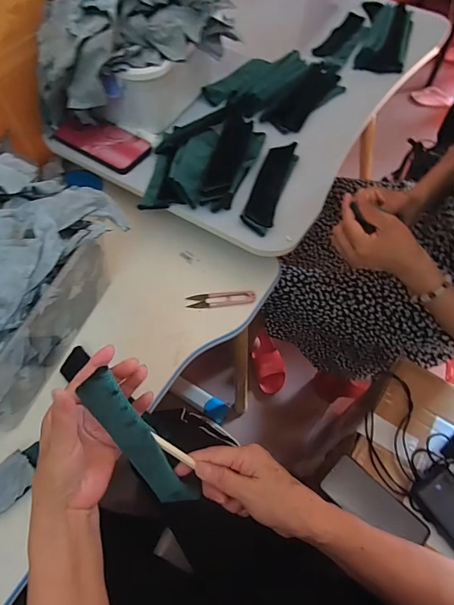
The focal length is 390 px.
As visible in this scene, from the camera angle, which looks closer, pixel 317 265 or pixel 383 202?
pixel 383 202

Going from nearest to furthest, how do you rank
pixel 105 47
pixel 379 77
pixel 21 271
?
pixel 21 271 < pixel 105 47 < pixel 379 77

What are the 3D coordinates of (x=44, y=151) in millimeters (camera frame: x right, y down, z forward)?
(-324, -268, 687)

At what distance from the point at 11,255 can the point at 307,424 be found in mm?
987

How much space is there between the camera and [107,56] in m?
0.544

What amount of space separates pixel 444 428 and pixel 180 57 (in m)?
0.752

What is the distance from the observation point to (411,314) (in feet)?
2.347

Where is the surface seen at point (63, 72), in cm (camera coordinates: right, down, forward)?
(-23.0, -32.5, 54.7)

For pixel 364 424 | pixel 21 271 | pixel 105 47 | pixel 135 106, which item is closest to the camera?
pixel 21 271

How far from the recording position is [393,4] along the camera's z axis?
86.8 cm

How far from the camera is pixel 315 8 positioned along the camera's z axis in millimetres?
817

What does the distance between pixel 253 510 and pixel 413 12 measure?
1.069 metres

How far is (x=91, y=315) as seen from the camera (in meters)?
0.568

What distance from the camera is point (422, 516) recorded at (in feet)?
2.018

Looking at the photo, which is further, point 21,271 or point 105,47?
point 105,47

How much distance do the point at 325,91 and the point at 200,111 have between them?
0.814 ft

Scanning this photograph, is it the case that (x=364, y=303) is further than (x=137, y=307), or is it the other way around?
(x=364, y=303)

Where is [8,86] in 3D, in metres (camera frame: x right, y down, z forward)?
(-0.338, -0.334, 0.598)

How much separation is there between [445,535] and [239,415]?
24.72 inches

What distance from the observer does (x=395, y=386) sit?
72.3 cm

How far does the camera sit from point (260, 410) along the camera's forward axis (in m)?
1.171

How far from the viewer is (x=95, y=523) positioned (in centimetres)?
36.2

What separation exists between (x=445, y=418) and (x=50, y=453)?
66.4cm
